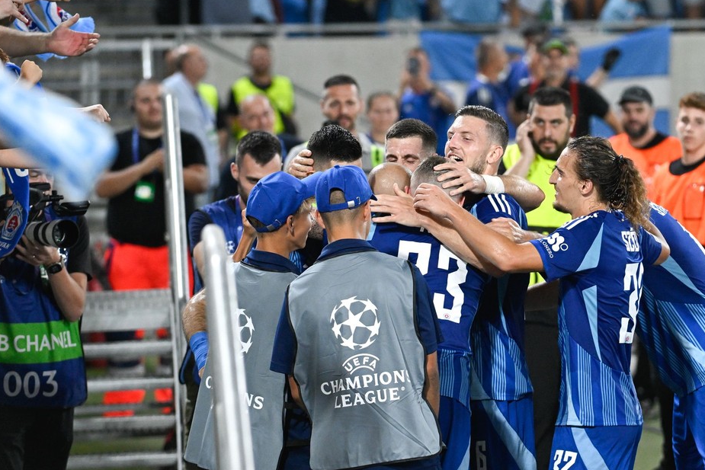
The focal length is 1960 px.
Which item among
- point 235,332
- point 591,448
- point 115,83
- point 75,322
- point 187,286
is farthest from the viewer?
point 115,83

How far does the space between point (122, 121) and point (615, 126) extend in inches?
282

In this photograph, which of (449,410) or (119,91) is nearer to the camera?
(449,410)

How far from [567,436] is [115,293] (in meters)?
5.41

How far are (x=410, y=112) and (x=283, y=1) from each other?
6.48 metres

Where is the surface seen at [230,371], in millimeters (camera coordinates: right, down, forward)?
(-338, 378, 5438)

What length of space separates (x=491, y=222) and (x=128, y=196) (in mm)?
7102

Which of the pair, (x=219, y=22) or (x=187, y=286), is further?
(x=219, y=22)

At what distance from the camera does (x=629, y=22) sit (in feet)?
81.9

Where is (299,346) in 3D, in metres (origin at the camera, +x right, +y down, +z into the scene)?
(-0.20, 0.42, 7.32)

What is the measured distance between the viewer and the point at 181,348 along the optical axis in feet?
40.8

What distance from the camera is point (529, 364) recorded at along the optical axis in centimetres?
1160

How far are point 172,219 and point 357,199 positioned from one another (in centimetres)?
533

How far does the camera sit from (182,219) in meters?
12.8

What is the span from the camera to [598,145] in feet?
30.1

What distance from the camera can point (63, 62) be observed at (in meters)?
23.7

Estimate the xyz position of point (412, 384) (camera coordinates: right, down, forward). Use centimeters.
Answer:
(22, 55, 721)

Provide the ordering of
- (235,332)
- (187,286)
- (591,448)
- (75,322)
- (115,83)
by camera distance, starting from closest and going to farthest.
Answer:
(235,332)
(591,448)
(75,322)
(187,286)
(115,83)

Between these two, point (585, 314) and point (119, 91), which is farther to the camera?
point (119, 91)

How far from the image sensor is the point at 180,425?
11.9 metres

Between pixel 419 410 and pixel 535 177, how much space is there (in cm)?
602

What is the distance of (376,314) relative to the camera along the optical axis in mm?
7176

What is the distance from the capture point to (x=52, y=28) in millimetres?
10230
